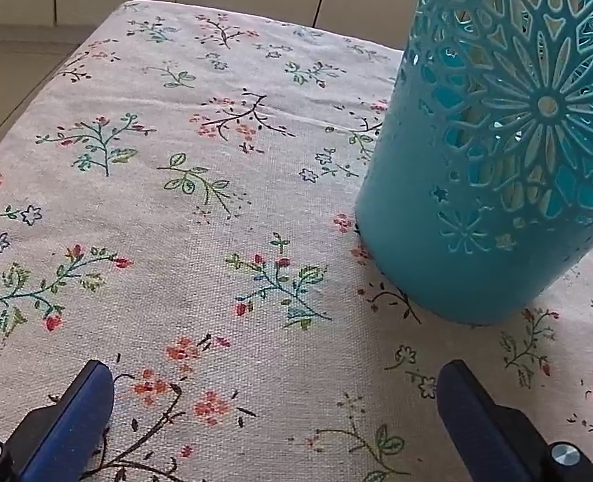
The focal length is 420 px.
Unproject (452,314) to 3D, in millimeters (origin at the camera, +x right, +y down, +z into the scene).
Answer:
(65, 30, 164)

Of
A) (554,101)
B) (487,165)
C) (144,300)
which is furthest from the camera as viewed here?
(144,300)

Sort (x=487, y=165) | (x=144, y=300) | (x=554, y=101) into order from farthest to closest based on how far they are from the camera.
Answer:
(x=144, y=300) → (x=487, y=165) → (x=554, y=101)

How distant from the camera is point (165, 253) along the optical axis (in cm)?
15.2

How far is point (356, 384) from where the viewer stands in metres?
0.139

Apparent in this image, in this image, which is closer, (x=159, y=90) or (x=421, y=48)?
(x=421, y=48)

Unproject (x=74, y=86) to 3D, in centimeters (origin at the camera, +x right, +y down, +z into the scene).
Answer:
(-12.3, -8.8, 20.2)

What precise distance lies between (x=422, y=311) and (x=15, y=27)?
4.440ft

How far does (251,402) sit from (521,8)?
0.137 metres

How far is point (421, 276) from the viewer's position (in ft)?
0.526

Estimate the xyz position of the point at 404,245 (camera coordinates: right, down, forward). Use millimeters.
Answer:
(42, 2, 159)

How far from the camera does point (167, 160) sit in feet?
0.605

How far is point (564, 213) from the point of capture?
111mm

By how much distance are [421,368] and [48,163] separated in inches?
7.07

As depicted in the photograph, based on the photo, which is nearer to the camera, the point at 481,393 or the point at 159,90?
the point at 481,393

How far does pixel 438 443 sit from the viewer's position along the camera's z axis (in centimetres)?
13.0

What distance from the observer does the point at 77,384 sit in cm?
9.1

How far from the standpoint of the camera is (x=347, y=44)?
32.6 cm

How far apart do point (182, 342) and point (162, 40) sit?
219 mm

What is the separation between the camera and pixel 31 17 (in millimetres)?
922

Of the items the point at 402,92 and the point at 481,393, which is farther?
the point at 402,92

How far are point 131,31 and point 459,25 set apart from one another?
0.239 metres

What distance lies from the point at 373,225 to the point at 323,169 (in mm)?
49
